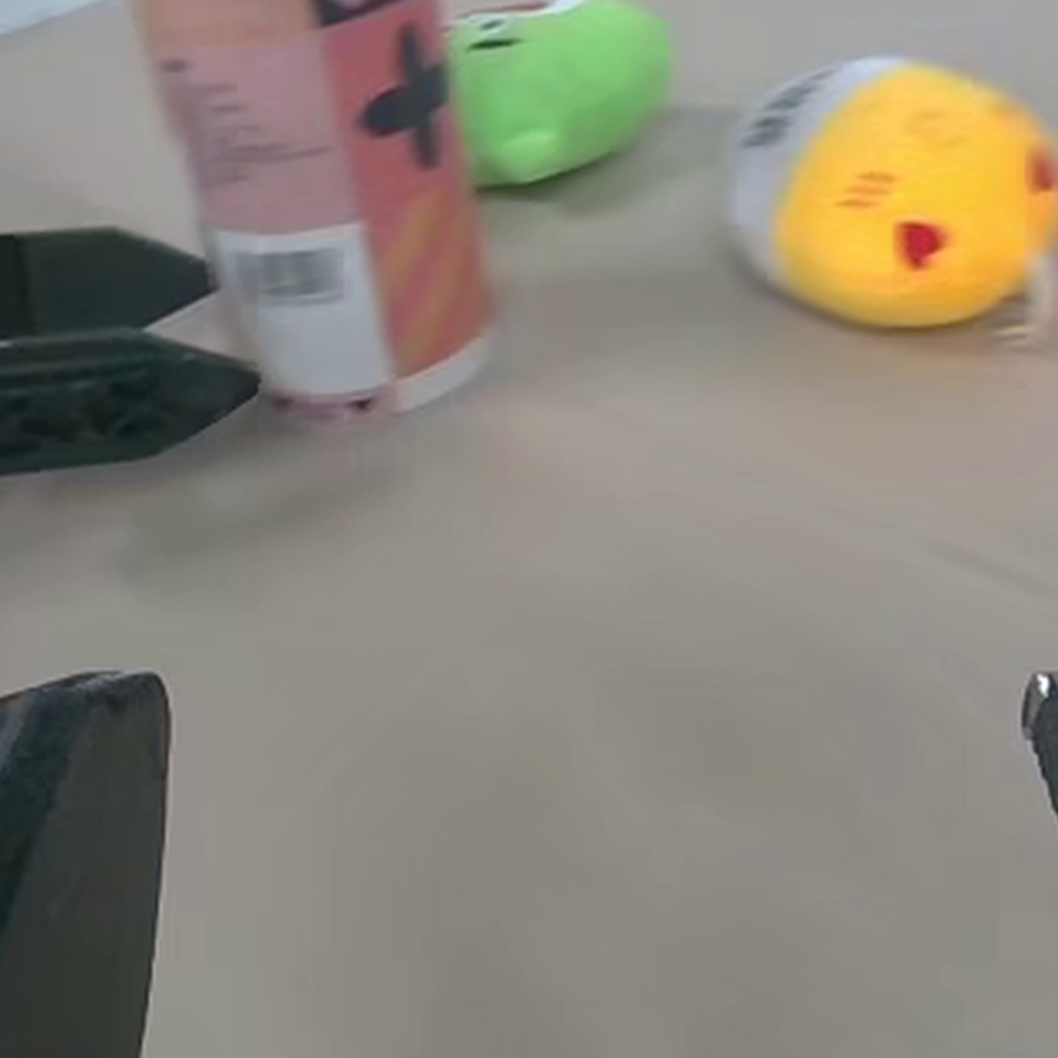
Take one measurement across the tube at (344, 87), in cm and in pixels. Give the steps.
Actual size ≈ 6.2 cm
Edge pixels: (170, 118), (447, 70)
Size in pixels = √((447 − 170)² + (118 − 70)²) = 281 px
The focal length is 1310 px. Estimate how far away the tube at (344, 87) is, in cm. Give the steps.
Depth = focal length × actual size ÷ size in pixels = 1310 × 6.2 ÷ 281 = 28.9 cm
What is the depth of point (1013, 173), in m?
0.285
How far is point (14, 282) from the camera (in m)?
0.335
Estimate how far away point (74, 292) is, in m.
0.343
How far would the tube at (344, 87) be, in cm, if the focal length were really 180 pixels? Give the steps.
Depth = focal length × actual size ÷ size in pixels = 180 × 6.2 ÷ 281 = 4.0 cm
